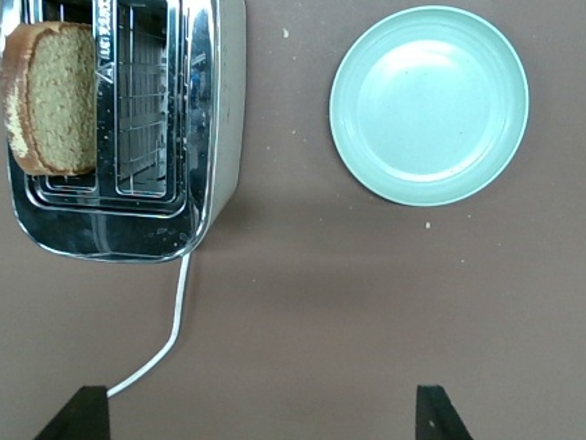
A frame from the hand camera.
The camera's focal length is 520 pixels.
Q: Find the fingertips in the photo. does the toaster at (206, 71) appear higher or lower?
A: Higher.
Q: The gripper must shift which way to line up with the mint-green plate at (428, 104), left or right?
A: Right.
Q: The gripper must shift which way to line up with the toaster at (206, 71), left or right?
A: Left.
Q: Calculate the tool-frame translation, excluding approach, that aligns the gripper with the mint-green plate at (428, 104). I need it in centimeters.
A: 14.4 cm to the right, then 12.7 cm up.
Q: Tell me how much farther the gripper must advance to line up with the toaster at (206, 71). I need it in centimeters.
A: Around 21.1 cm.
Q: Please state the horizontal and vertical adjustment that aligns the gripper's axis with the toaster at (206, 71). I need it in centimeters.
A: 5.4 cm to the left, then 13.3 cm up.
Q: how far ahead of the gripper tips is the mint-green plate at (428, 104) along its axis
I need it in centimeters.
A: Around 38.5 cm.
